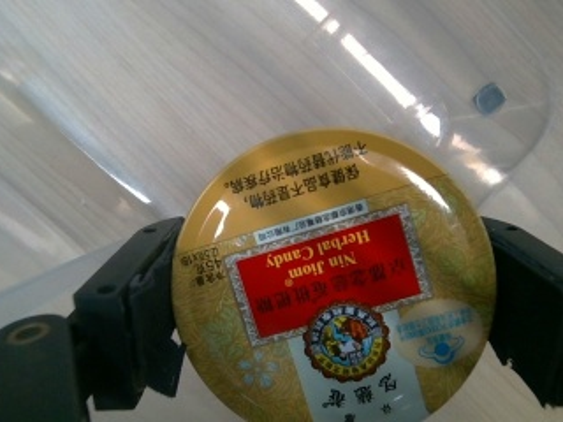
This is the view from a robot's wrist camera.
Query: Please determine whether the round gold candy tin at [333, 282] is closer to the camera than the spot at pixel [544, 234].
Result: yes
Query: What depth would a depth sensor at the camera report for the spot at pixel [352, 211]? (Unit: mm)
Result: 75
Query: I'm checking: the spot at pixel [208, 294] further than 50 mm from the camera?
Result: yes
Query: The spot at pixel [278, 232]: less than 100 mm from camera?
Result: yes
